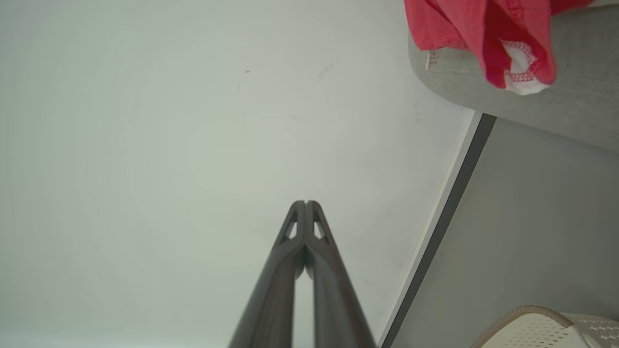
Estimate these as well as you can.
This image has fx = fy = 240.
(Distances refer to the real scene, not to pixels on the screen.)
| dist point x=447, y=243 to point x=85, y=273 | 44.5 in |
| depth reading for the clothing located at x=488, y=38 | 4.9 in |
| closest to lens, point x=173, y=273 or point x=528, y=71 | Point x=528, y=71 |
